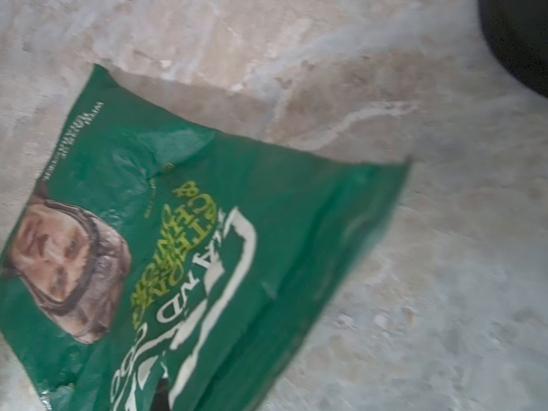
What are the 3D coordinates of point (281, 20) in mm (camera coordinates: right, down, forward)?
(2, -104, 210)

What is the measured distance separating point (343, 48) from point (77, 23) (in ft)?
0.65

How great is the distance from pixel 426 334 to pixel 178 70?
7.80 inches

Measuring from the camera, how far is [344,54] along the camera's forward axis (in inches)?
8.01

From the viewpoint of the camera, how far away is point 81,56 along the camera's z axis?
0.759 feet

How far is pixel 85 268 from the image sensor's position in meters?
0.20

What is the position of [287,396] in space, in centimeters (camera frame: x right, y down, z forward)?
(0.5, 9.8, 19.3)

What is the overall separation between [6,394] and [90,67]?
0.822 ft

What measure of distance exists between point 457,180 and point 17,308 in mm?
284

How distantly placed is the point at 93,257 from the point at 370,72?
0.630ft

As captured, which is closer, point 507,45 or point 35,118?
point 507,45

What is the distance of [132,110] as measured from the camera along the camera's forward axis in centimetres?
20.7

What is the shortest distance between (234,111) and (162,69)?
62 millimetres

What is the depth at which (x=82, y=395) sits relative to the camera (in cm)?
18.9

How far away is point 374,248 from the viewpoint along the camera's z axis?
193 mm

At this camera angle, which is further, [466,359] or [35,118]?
[35,118]

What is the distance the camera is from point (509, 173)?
0.619ft

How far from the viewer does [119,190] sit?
0.648 feet

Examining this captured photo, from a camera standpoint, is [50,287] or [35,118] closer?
[50,287]

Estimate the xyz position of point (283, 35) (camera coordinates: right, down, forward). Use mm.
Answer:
(3, -95, 209)

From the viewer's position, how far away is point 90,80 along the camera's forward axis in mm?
226
